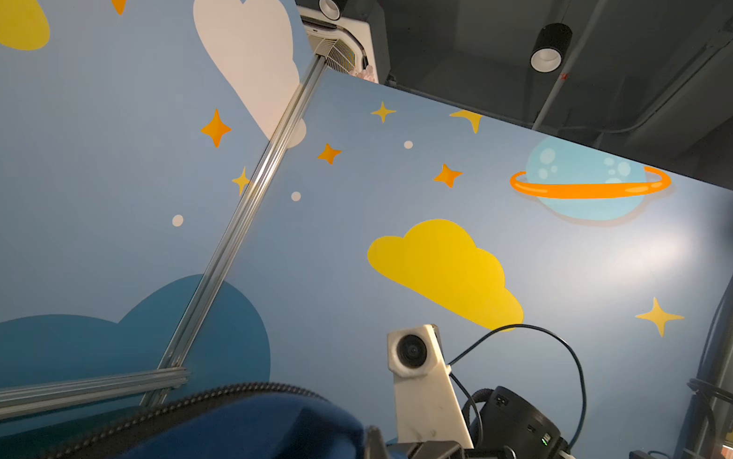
Operator: Is the spot at pixel column 286, row 214 located more distant from the camera compared to the spot at pixel column 590, row 353? Write 1 for yes and 0 for no.
Robot: 1
Operator: In this picture, how far from the camera is the spot at pixel column 286, row 186?
Robot: about 82.9 centimetres
Operator: The spot at pixel column 149, row 31 and the spot at pixel column 522, row 256: which of them is farther from the lens?
Robot: the spot at pixel column 522, row 256
Operator: What's the depth of the spot at pixel column 73, row 318 in this frame?
Robot: about 49.9 centimetres
Operator: What's the range from the camera to the spot at pixel column 654, row 284?
Robot: about 63.5 centimetres
Operator: I want to know how far the spot at pixel column 590, row 353 is from the spot at pixel column 654, row 284.
Robot: about 17.9 centimetres
